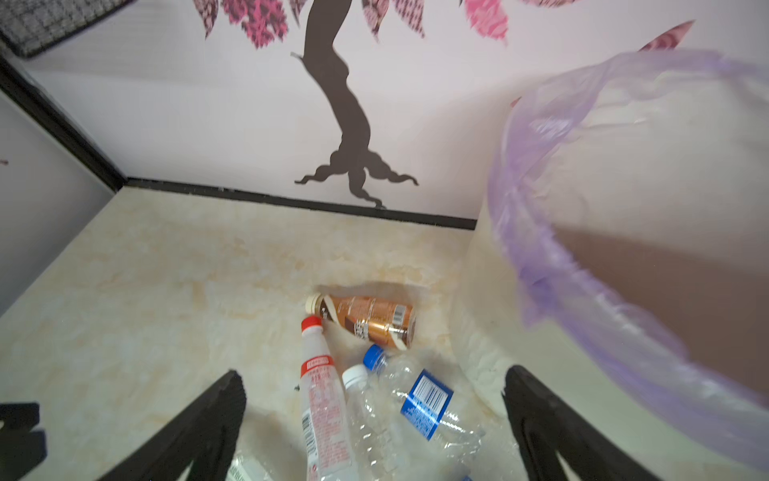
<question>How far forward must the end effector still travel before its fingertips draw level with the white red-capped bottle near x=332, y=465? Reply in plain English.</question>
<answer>Along where the gripper points, the separation between its tips and the white red-capped bottle near x=332, y=465 is 8.3 centimeters.</answer>
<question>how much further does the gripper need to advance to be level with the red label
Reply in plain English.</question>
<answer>In the pointing direction, the distance still to close between the jaws and the red label is 17.7 centimeters.</answer>
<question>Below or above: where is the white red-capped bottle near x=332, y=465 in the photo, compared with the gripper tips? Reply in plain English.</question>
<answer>The white red-capped bottle near x=332, y=465 appears below the gripper tips in the photo.</answer>
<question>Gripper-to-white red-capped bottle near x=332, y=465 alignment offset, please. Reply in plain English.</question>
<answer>Getting the TCP in line with the white red-capped bottle near x=332, y=465 takes 3.9 centimeters left and 23.9 centimeters down.</answer>
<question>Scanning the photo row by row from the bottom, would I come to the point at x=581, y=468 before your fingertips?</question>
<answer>Yes.</answer>
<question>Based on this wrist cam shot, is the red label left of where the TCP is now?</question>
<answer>Yes.</answer>
